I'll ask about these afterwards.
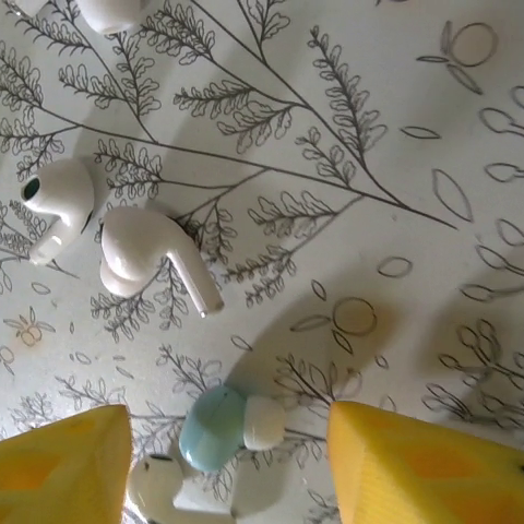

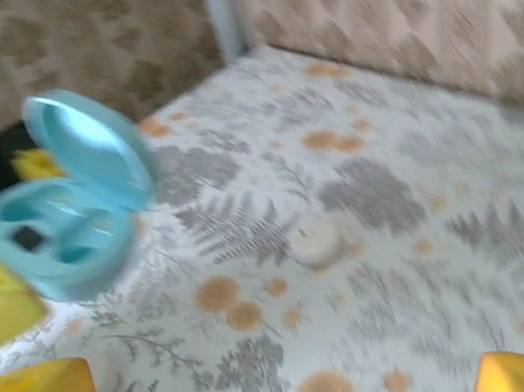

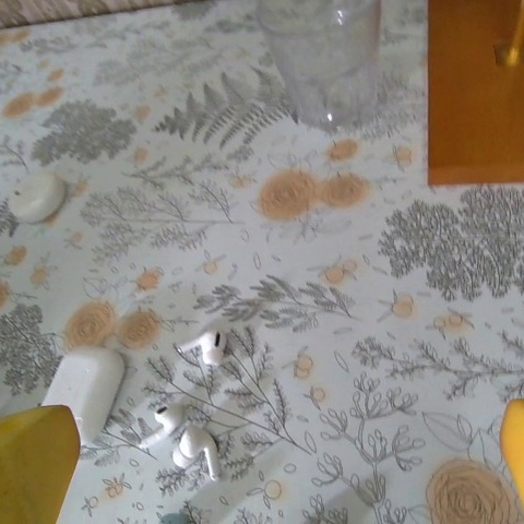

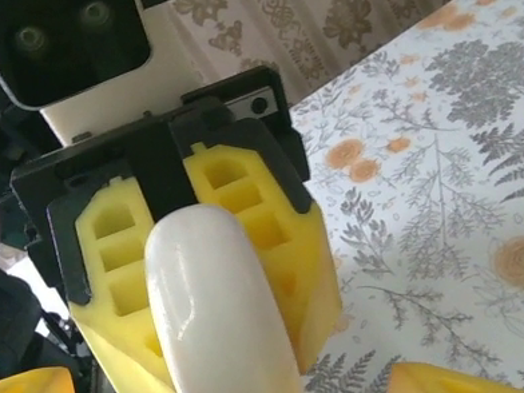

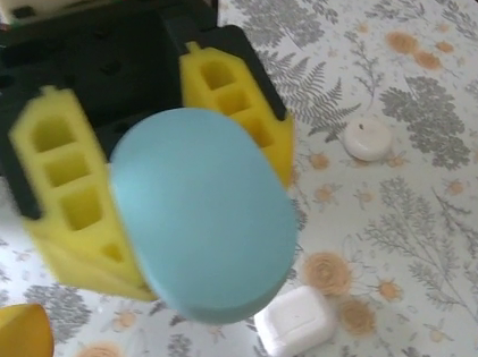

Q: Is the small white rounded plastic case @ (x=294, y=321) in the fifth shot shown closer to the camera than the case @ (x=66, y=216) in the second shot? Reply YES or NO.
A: NO
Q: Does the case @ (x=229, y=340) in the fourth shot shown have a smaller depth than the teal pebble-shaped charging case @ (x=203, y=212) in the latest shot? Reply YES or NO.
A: YES
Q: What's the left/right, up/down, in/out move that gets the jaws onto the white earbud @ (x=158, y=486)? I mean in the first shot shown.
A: Left: 2.1 cm, then down: 4.3 cm, then forward: 1.8 cm
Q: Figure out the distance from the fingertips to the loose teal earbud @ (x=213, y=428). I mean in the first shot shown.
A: 0.9 cm
